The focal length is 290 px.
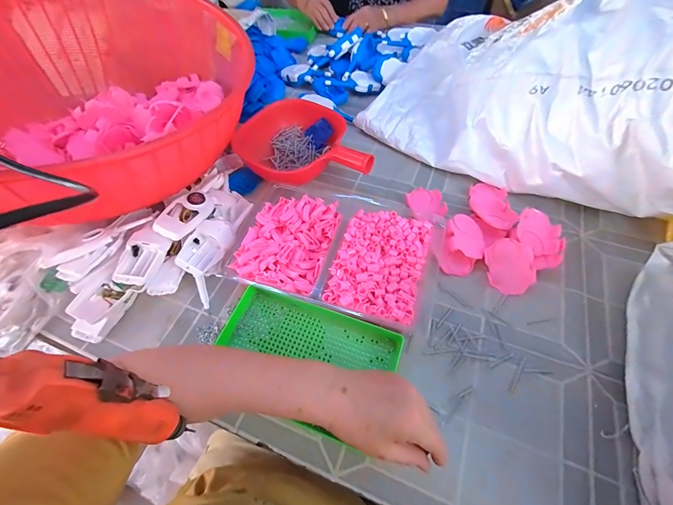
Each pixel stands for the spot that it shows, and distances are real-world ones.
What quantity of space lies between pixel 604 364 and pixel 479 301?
6.81 inches

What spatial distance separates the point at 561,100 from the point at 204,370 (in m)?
0.629

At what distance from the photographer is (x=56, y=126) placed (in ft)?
1.822

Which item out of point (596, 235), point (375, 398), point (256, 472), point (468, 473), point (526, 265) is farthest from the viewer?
point (596, 235)

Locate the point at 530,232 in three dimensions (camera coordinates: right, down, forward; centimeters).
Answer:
(32.2, -3.3, 48.0)

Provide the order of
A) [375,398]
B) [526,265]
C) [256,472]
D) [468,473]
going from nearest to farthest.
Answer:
[375,398] < [468,473] < [256,472] < [526,265]

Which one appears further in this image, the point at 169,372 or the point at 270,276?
the point at 270,276

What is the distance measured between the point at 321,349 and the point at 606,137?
1.672ft

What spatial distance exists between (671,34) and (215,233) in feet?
2.261

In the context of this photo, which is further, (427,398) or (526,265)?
(526,265)

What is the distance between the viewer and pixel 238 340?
0.431 meters

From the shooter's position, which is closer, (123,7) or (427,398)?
(427,398)

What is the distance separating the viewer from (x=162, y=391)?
22.5 centimetres

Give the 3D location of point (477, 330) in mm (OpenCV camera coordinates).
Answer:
(210, 117, 431)

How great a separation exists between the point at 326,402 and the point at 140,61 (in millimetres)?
898

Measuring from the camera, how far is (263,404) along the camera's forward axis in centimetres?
27.9

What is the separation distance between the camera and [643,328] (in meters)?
0.397

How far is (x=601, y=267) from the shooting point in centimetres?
48.2

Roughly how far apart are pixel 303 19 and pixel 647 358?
49.18 inches

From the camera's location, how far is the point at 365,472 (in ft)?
1.140

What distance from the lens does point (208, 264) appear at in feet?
1.590

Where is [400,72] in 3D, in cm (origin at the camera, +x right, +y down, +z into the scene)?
(15.5, -43.7, 70.2)

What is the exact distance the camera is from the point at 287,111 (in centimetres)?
65.2
